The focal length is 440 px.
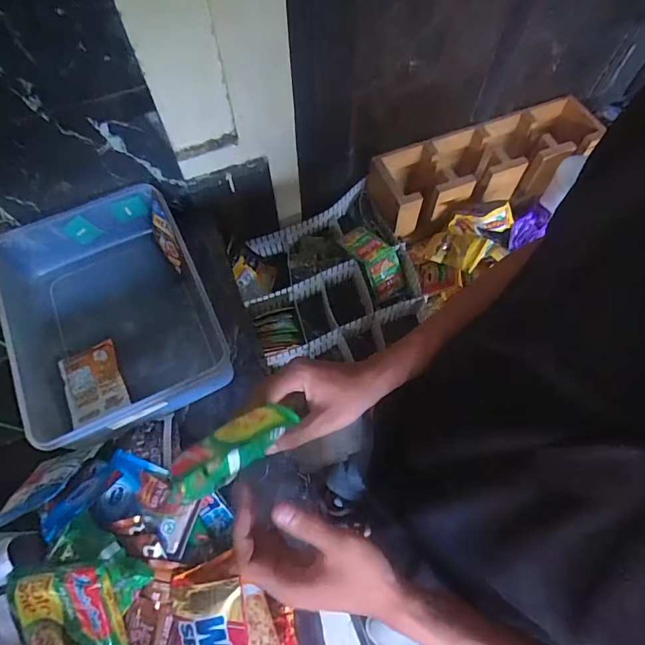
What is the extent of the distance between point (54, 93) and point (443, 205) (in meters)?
0.643

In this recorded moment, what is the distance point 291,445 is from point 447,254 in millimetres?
525

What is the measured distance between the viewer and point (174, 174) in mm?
675

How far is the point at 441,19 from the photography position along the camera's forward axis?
0.794 metres

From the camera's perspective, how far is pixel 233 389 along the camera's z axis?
1.995 feet

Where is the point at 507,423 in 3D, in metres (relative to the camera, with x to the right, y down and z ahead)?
(0.125, 0.069, 0.296)

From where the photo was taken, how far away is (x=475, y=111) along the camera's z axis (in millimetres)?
1036

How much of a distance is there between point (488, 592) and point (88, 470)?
17.53 inches

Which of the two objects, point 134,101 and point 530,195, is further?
point 530,195

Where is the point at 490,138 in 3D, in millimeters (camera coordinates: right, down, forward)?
(342, -374, 888)

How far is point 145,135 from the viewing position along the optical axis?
61.6 centimetres

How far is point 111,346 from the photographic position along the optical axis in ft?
2.063

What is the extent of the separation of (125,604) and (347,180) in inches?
30.32

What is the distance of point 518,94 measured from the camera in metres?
1.030

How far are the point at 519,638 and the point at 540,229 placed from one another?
0.730m

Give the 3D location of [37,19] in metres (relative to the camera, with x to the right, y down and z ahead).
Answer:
(-0.302, -0.321, 0.462)

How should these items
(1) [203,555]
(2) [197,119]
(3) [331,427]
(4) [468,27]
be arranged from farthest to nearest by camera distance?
(4) [468,27], (2) [197,119], (1) [203,555], (3) [331,427]

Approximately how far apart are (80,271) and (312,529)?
0.595 metres

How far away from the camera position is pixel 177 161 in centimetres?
66.7

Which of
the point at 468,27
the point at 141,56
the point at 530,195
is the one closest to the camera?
the point at 141,56

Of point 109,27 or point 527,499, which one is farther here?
point 109,27

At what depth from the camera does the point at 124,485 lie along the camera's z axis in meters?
0.500
